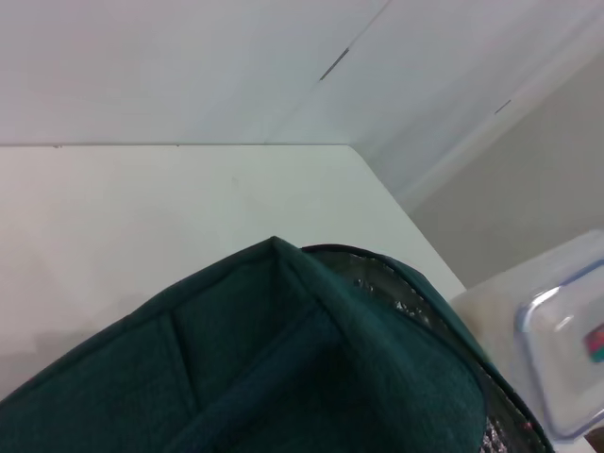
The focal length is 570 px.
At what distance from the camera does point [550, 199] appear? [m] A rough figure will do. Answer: 1.63 m.
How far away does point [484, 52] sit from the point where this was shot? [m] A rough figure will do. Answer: 0.88 m.
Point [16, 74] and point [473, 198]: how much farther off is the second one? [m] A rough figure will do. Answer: 1.37 m.
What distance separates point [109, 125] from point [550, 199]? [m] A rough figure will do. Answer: 1.45 m.
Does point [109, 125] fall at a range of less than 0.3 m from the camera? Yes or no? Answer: No.
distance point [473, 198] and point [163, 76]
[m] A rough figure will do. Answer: 1.43 m.
